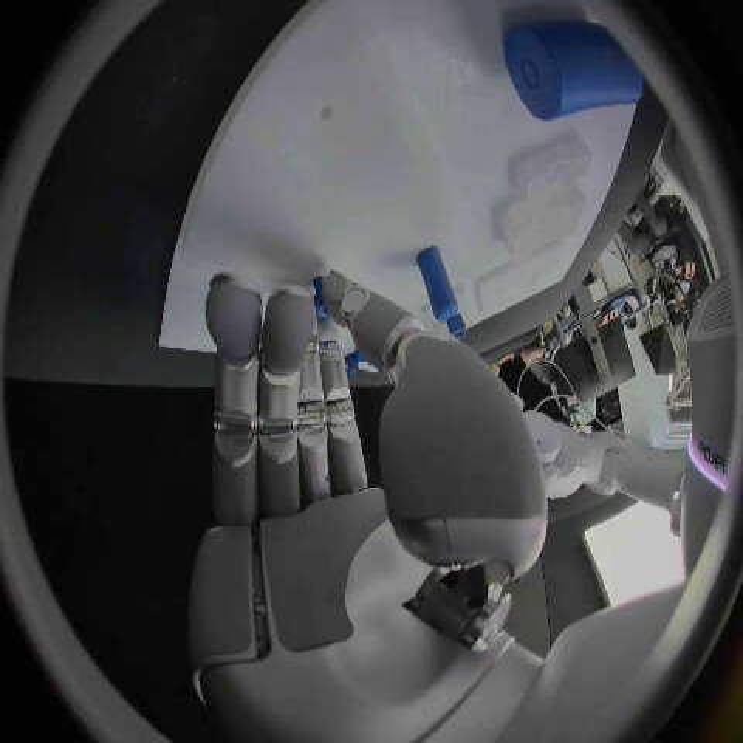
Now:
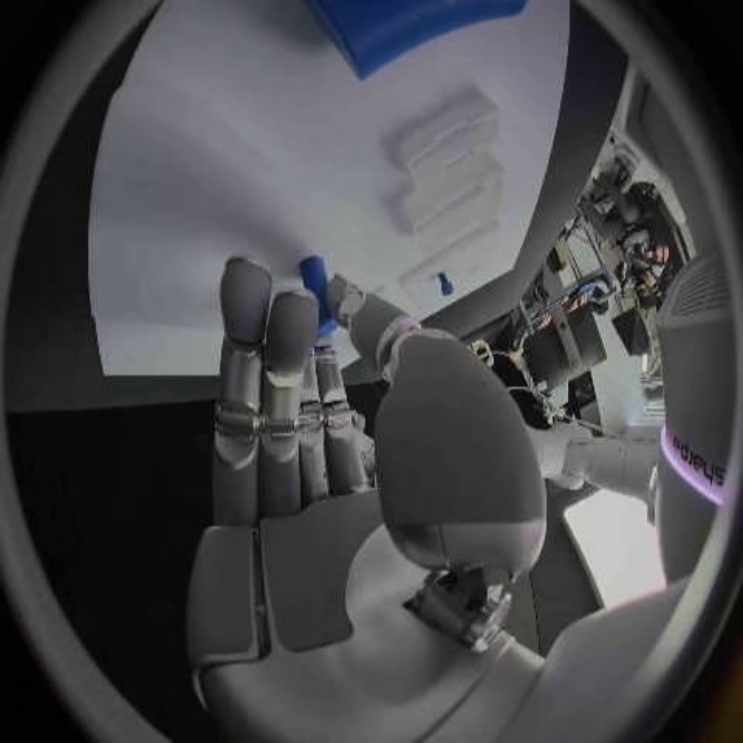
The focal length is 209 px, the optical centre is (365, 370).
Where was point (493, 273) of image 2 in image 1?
[547, 284]
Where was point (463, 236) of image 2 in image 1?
[539, 249]
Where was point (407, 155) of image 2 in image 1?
[527, 178]
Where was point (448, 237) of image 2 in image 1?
[528, 250]
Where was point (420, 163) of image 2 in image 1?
[532, 185]
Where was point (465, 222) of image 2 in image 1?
[544, 238]
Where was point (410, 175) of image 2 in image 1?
[524, 194]
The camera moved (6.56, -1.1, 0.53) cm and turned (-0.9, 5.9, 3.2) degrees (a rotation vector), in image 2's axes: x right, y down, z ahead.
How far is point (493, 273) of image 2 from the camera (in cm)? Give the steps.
In image 1: (547, 284)
Lens distortion: too large to triangulate
Depth by eye ≈ 27.3 cm
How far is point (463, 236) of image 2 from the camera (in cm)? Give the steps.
In image 1: (539, 249)
Lens distortion: too large to triangulate
Depth by eye ≈ 17.0 cm
